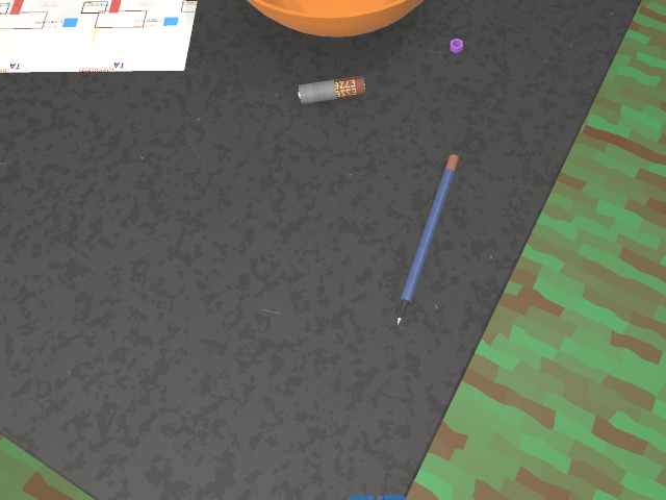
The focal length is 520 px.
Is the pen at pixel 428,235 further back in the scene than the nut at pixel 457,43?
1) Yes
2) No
2
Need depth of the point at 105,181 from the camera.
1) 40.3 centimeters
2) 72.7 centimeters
1
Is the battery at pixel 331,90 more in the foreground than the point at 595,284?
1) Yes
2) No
1
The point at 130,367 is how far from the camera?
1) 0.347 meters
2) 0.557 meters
1
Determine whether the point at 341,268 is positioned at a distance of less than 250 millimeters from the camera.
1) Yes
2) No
2
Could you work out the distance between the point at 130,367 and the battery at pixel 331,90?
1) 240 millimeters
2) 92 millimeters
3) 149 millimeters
1
